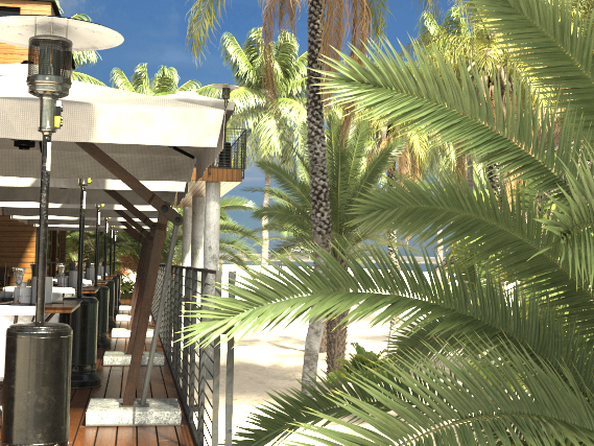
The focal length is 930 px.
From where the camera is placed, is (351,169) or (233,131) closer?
(351,169)

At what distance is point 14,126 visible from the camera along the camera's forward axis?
4.95 m

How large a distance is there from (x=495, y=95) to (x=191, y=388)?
3.04m

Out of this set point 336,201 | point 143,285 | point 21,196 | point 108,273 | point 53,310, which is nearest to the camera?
point 53,310

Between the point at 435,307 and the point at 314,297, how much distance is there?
0.54m

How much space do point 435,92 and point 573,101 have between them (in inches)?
44.7

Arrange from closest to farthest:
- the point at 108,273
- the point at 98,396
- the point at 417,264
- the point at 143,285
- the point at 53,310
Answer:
the point at 417,264, the point at 53,310, the point at 98,396, the point at 143,285, the point at 108,273

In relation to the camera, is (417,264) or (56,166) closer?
(417,264)

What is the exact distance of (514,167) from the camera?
3.65m

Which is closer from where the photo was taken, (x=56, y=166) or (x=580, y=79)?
(x=580, y=79)

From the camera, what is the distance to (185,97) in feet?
78.9

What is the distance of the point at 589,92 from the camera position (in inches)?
176

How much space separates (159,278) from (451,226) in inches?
358

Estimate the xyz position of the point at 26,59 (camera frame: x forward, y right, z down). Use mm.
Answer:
(21640, -6294, -3824)

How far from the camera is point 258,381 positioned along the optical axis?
2238 centimetres

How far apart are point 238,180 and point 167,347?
12.6m

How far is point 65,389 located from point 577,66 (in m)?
2.93

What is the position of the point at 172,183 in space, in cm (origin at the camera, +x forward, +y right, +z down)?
(843, -112, -36)

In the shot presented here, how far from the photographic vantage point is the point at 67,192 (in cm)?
1059

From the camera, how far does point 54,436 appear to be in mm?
4369

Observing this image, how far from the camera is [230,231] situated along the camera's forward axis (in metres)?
36.9

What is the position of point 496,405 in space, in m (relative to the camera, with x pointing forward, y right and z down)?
(3.11, 0.67, 0.61)

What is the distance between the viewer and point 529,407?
10.5 feet
